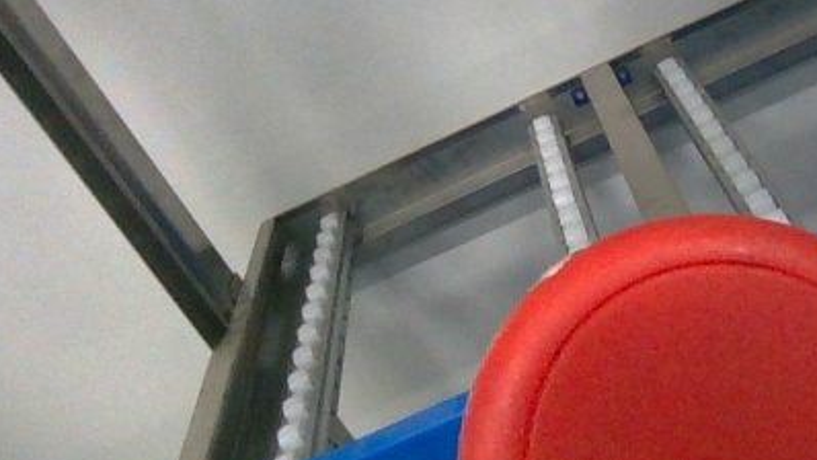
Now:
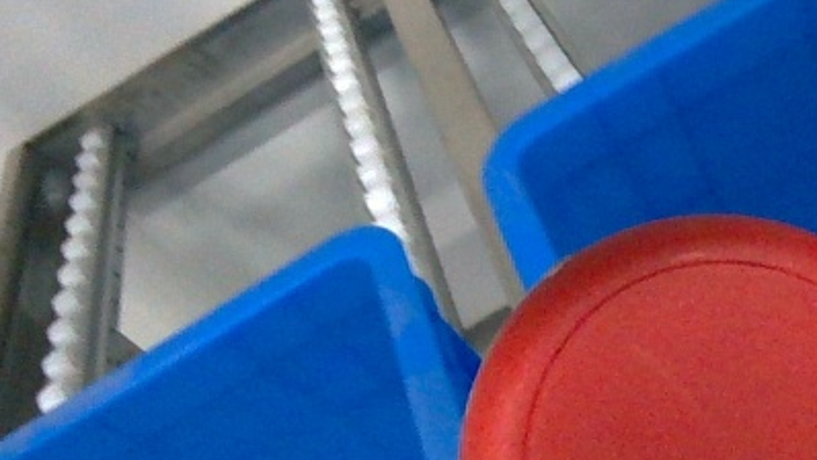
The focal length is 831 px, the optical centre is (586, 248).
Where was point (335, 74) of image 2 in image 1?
[554, 190]
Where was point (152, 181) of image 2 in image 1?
[369, 262]
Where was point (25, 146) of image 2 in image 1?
[275, 220]
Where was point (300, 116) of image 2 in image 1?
[503, 222]
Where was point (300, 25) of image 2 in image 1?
[517, 145]
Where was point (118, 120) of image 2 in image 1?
[351, 206]
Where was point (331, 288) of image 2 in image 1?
hidden
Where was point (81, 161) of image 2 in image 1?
[319, 238]
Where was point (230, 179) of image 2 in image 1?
[433, 271]
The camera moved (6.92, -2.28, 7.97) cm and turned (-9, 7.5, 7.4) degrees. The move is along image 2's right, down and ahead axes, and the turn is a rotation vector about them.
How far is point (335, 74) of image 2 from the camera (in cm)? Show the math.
Match in image 1: (554, 190)
Lens distortion: small
Without the rotation = (554, 190) rotated by (9, -7.5, -7.4) degrees = (426, 67)
Parallax in x = 426 - 335 = 91 px
Pixels from centre = 426 - 586 = -160 px
Depth = (focal length · move right - pixels from centre · move ahead) / parallax = (831 · 6.92 - (-160) · 7.97) / 91 = (5750.52 - (-1275.2)) / 91 = 7025.72 / 91 = 77.2 cm
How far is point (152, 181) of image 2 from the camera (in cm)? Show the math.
Match in image 1: (369, 262)
Lens distortion: small
Without the rotation = (369, 262) rotated by (9, -7.5, -7.4) degrees = (241, 165)
Parallax in x = 241 - 152 = 89 px
Pixels from centre = 241 - 586 = -345 px
Depth = (focal length · move right - pixels from centre · move ahead) / parallax = (831 · 6.92 - (-345) · 7.97) / 89 = (5750.52 - (-2749.65)) / 89 = 8500.17 / 89 = 95.5 cm
